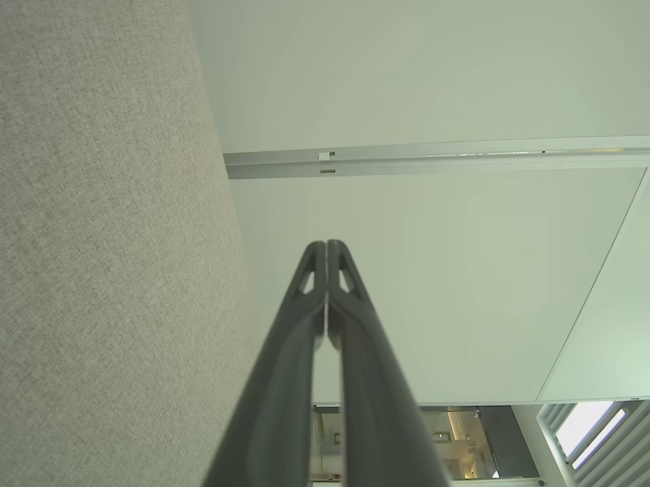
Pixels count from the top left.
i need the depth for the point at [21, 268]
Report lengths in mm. 140 millimeters.
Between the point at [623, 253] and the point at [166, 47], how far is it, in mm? 1031 millimeters.
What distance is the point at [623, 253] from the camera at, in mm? 797 millimeters.
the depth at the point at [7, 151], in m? 0.131 meters.
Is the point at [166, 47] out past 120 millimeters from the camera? Yes.
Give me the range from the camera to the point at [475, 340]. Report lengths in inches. 38.0 inches.
